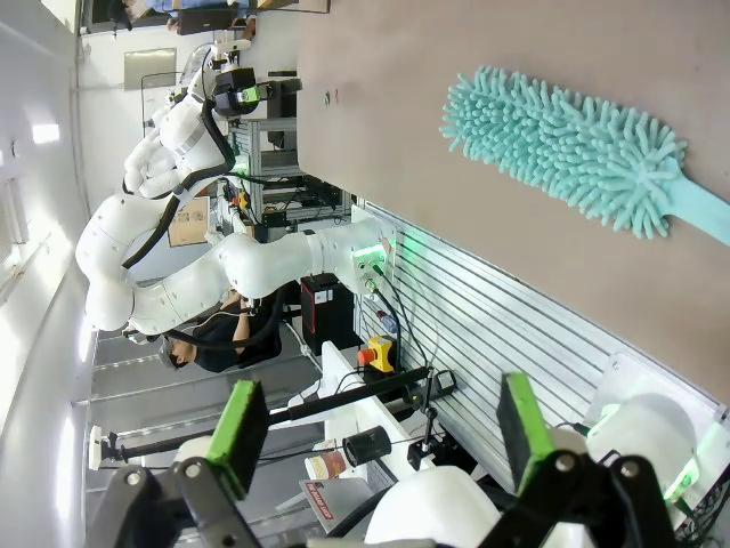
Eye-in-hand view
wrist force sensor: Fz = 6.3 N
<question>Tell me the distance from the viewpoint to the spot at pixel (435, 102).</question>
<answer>55 cm</answer>
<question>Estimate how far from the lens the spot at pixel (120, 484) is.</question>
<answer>9 cm</answer>
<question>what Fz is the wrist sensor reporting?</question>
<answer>The wrist sensor reports an Fz of 6.3 N.</answer>
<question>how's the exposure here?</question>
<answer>Bright, with some blown-out ceiling lights</answer>
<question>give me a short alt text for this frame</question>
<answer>A sideways view of a robotics lab, with a white robot arm beside a brown tabletop holding a fluffy teal duster.</answer>
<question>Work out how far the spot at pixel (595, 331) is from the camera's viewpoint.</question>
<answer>53 cm</answer>
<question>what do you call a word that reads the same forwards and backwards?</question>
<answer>It's called a palindrome.</answer>
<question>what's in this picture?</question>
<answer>It shows a lab workspace turned on its side, with a teal duster on a brown table, a white robot arm, black and green gripper fingers at the edge, and people in the background.</answer>
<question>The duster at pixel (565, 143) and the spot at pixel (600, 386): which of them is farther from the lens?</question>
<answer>the spot at pixel (600, 386)</answer>
